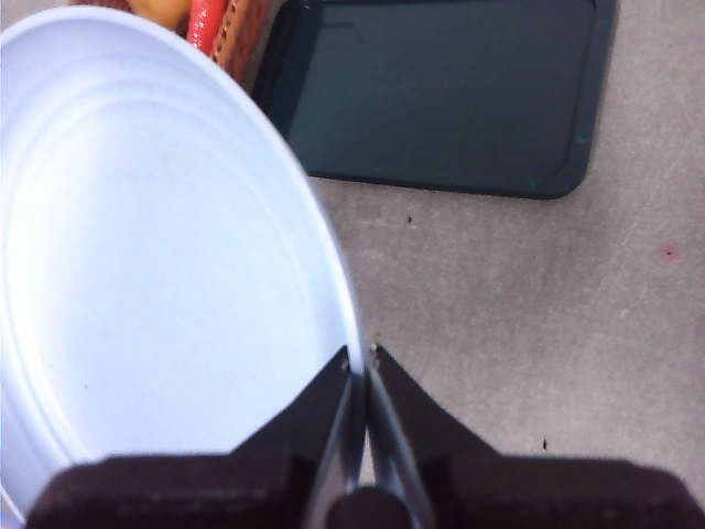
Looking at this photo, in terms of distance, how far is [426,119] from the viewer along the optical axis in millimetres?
366

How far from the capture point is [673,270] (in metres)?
0.290

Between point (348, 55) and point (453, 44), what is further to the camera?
point (348, 55)

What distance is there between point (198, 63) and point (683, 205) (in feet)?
0.943

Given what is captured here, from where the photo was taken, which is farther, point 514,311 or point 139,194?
point 514,311

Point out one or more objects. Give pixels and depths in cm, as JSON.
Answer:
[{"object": "black tray", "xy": [441, 89], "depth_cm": 36.9}, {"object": "blue plate", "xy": [155, 254], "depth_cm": 17.0}]

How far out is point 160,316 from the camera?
0.572ft

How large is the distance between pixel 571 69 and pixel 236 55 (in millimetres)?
249

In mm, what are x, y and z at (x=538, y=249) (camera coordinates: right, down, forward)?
(113, -9, 318)

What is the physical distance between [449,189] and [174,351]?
229 mm

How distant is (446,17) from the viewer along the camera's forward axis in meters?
0.385

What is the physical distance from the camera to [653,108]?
0.318 metres

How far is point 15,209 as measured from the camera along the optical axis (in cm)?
18.7

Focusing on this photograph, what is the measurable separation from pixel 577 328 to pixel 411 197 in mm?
140

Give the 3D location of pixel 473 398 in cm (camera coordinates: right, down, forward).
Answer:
(6.9, 8.4, 30.8)

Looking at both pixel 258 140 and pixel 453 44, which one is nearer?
pixel 258 140

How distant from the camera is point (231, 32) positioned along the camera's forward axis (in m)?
0.369

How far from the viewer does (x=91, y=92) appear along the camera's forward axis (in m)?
0.160
